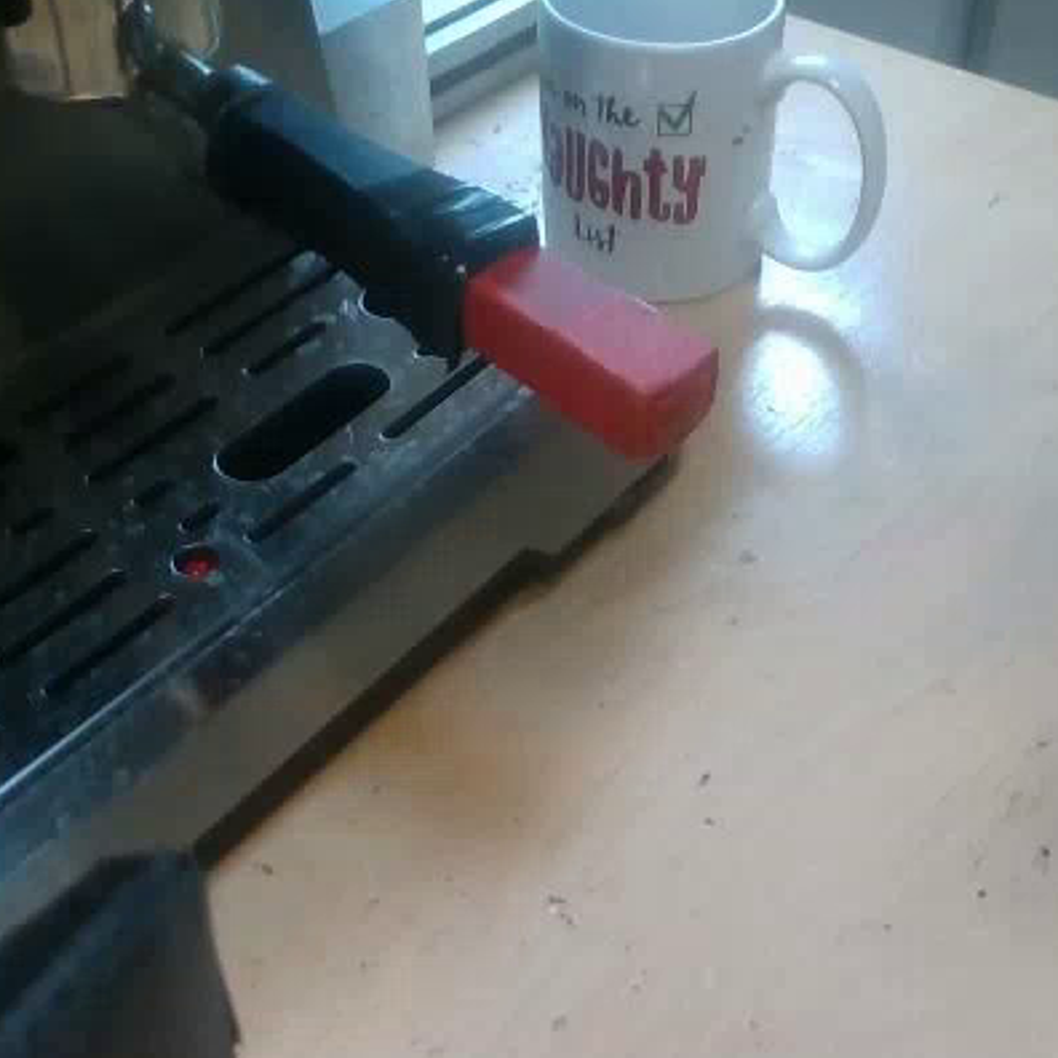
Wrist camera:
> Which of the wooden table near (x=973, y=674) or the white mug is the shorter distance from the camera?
wooden table
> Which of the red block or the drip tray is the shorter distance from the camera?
red block
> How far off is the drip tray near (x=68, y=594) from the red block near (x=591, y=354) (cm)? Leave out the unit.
15.6
